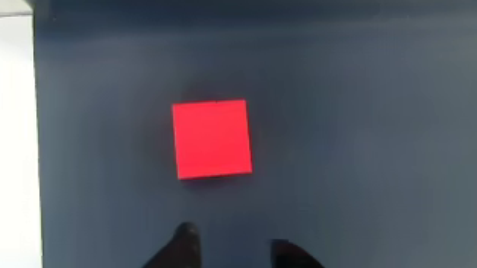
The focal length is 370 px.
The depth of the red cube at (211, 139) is 0.151m.
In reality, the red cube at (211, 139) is 0.030m wide.
